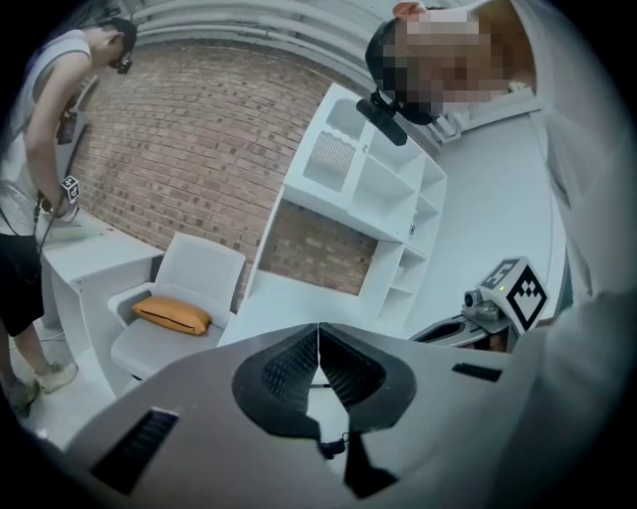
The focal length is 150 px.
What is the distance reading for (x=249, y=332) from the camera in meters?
0.399

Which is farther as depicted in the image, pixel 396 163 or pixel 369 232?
pixel 396 163

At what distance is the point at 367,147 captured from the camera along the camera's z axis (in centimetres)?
61.0

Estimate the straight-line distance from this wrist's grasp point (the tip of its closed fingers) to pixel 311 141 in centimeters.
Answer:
66.9

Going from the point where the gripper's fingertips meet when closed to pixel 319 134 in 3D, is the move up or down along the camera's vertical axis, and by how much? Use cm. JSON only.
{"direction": "up", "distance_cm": 55.7}

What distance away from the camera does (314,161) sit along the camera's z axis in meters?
0.566

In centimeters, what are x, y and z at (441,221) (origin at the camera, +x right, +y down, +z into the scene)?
(107.2, -26.7, 107.1)

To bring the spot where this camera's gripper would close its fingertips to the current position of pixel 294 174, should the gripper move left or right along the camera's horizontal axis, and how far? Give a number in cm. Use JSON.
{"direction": "left", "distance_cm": 9.7}

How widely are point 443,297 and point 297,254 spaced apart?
1.101 m

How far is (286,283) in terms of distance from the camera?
32.40 inches

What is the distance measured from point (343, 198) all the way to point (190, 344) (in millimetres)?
955

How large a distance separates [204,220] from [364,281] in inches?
41.71

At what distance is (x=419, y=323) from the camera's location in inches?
38.42

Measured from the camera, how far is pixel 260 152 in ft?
2.506

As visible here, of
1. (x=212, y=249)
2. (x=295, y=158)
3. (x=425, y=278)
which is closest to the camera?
(x=295, y=158)

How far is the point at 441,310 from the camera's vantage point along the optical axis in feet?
2.864

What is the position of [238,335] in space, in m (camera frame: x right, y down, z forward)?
(-0.223, 0.238, 0.367)

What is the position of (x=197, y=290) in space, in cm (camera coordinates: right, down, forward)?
(-63.2, 20.6, 66.3)

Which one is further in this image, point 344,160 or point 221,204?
point 221,204

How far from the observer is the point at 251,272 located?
1.865ft

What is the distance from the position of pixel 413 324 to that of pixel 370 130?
1339 mm

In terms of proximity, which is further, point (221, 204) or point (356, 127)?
point (221, 204)

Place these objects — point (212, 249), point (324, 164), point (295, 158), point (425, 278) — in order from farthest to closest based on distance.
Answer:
point (425, 278) → point (212, 249) → point (324, 164) → point (295, 158)

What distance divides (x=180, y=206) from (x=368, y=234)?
45.05 inches

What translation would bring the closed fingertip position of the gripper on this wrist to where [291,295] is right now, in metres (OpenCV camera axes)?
(-0.143, 0.175, 0.653)

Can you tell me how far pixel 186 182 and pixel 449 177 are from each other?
208.1 centimetres

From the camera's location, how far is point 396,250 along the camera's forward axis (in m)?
0.807
